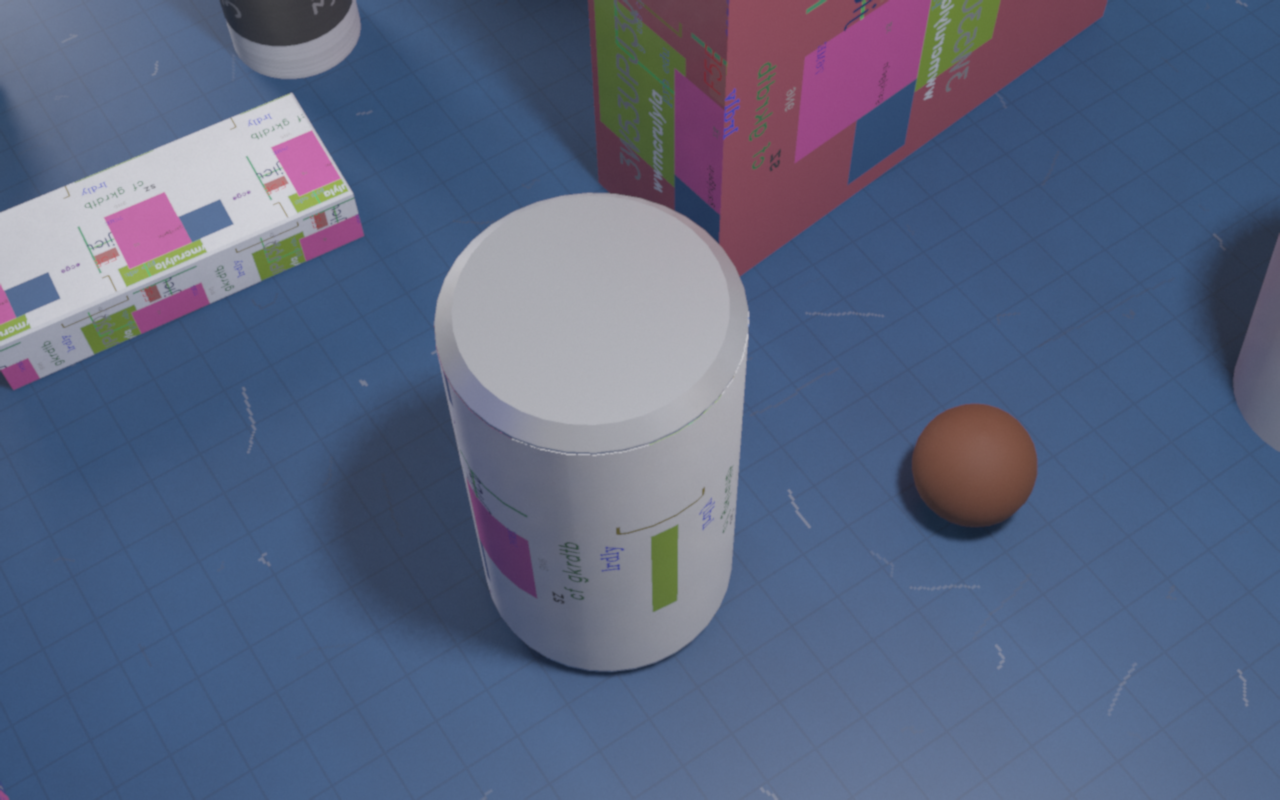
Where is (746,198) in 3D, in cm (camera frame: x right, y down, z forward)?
(3.0, -5.7, 46.7)

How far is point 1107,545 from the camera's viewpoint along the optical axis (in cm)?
45.0

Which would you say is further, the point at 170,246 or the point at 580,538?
the point at 170,246

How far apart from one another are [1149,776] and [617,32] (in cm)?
23.8

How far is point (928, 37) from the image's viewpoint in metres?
0.476

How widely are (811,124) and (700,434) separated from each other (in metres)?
0.151

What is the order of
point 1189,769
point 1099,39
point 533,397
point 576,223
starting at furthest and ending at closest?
point 1099,39 → point 1189,769 → point 576,223 → point 533,397

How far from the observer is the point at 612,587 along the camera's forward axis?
385mm

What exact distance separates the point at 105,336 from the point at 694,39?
0.642ft

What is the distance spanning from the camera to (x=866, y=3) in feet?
1.438

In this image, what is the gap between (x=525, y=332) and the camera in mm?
342

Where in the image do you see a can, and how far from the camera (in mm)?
(598, 422), 330 mm

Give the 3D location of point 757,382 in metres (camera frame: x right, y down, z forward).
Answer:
(0.034, -0.005, 0.479)

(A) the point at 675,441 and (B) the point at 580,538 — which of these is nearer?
(A) the point at 675,441

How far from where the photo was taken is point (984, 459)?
428mm

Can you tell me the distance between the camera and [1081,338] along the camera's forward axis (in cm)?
48.5

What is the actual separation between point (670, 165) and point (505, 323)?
0.141 metres

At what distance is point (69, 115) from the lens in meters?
0.536
